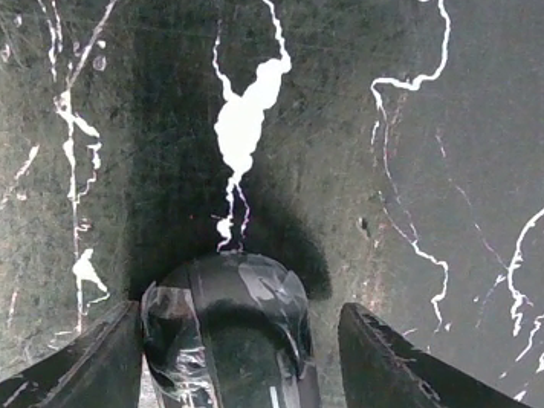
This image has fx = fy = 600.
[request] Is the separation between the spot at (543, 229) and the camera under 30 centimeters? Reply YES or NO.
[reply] YES
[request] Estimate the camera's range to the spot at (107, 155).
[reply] 13.5 centimeters
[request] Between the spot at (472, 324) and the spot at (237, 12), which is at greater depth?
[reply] the spot at (472, 324)
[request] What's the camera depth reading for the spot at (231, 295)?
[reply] 13.7 centimeters
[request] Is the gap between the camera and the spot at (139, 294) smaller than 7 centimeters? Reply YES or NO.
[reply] NO
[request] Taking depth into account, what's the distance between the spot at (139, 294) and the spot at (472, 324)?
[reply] 9.3 centimeters
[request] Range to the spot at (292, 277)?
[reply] 14.6 centimeters
